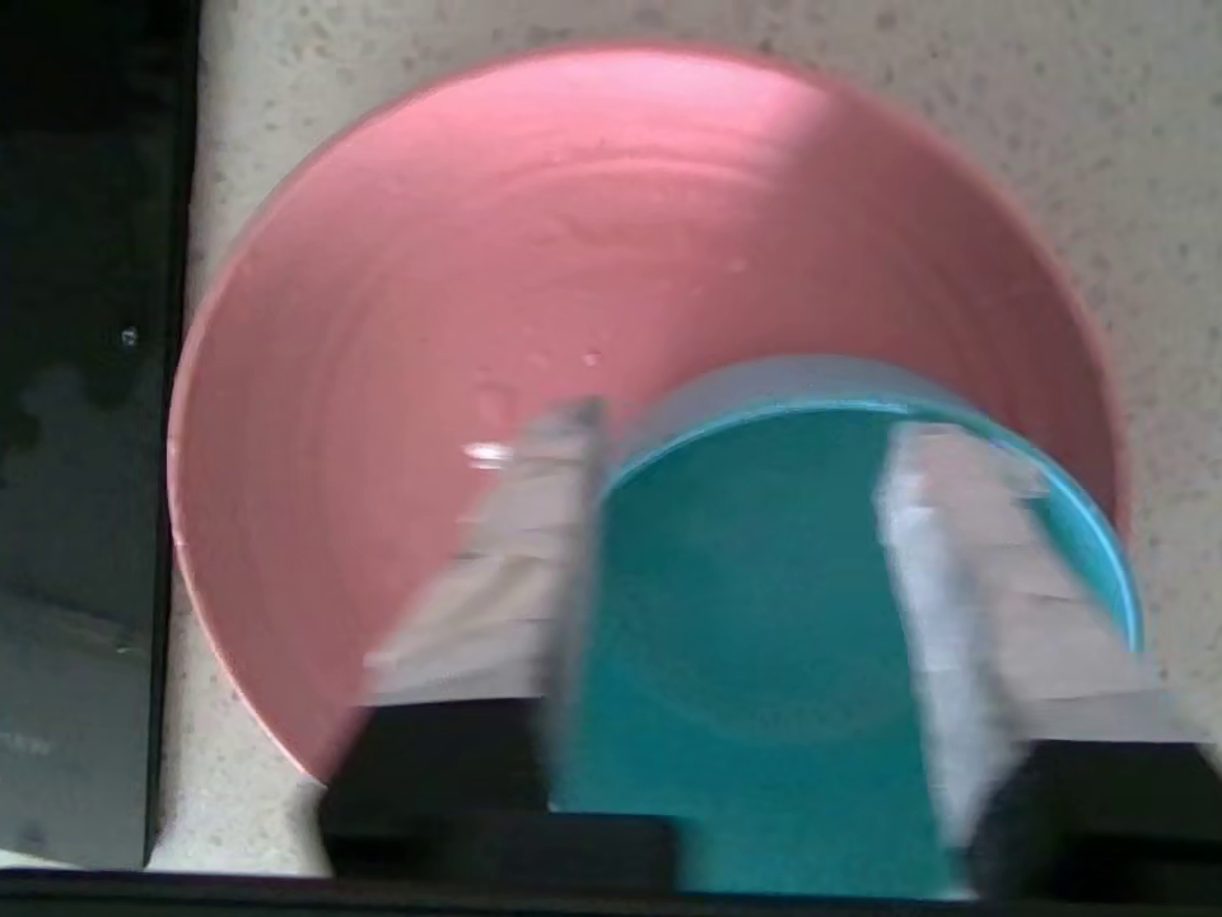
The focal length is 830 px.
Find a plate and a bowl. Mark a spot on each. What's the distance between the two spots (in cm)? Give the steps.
Plate: pixel (485, 256), depth ≈ 17.0 cm
Bowl: pixel (740, 611), depth ≈ 19.9 cm
Difference across the image ≈ 9.5 cm
Depth difference = 19.9 − 17.0 = 2.9 cm
Straight-line distance = √(difference across the image² + depth difference²) = √(9.5² + 2.9²) = 9.9 cm
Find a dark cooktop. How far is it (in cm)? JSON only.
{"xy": [3, 447], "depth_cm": 19.7}
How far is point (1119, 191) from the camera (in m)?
0.17
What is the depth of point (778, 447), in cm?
18.5
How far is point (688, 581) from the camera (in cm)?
19.6
